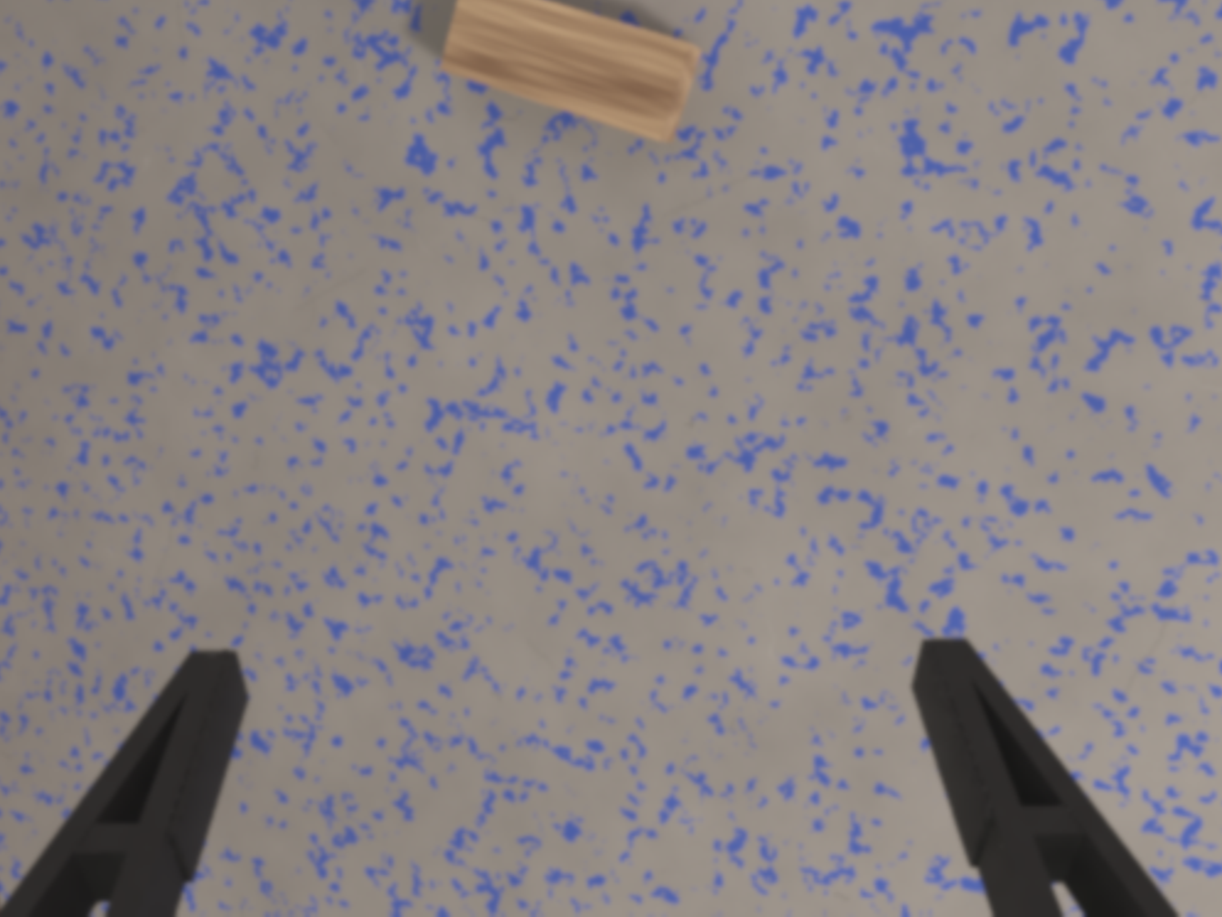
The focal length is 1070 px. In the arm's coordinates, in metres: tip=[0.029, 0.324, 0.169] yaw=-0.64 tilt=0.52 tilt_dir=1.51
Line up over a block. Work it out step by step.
Block: at (569, 60)
Going straight down, the gripper lands at: (805, 334)
Error right in the picture ≈ -0.075 m
Error up in the picture ≈ 0.090 m
Picture right, in the arm's axes = (cos(yaw), sin(yaw)) = (cos(-0.64), sin(-0.64)) = (0.802, -0.597)
Picture up, in the arm's axes = (-sin(yaw), cos(yaw)) = (0.597, 0.802)
Move = error right × picture right + error up × picture up = -0.075 × (0.802, -0.597) + 0.090 × (0.597, 0.802) = (-0.006, 0.117) m
New position = tip + move = (0.029, 0.324) + (-0.006, 0.117) = (0.023, 0.441) m
Length of the move = √((-0.006)² + 0.117²) = 0.117 m
Lined up to begin with (within 0.02 m)? 0.117 ≥ 0.02, so no
